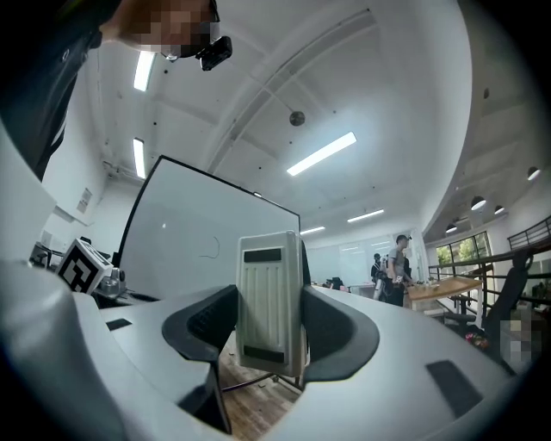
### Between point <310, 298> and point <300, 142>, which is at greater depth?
point <300, 142>

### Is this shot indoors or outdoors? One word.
Indoors

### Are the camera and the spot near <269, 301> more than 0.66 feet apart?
no

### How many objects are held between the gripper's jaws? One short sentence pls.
The jaws are holding one object.

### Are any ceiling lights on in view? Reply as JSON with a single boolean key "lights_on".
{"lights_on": true}

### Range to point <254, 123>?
6 feet

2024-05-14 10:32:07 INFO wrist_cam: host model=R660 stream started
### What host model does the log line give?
Host model R660

